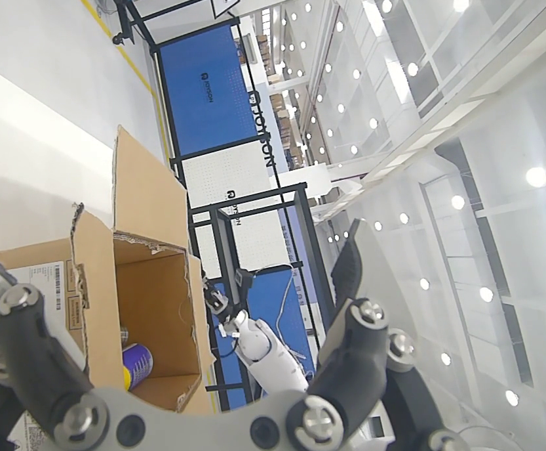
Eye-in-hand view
Tell me how far into the scene the can located at x=137, y=364 sits, measured from the camera. (Unit: m)
=> The can located at x=137, y=364 appears at a camera distance of 0.49 metres.
Tell me how far into the scene the spot at x=295, y=266 sits, measured from the camera. (Unit: m)
=> The spot at x=295, y=266 appears at a camera distance of 3.34 metres.
Tell me how far into the scene the spot at x=495, y=180 sits, measured from the camera. (Unit: m)
=> The spot at x=495, y=180 appears at a camera distance of 5.09 metres.
Tell me how far into the scene the box located at x=137, y=302 sits, measured from the camera. (Unit: m)
=> The box located at x=137, y=302 appears at a camera distance of 0.57 metres.
Tell me how far into the scene the spot at x=512, y=229 sits, measured from the camera. (Unit: m)
=> The spot at x=512, y=229 appears at a camera distance of 4.98 metres.
Tell me how far into the scene the spot at x=37, y=68 sits, measured from the camera. (Unit: m)
=> The spot at x=37, y=68 appears at a camera distance of 1.31 metres.
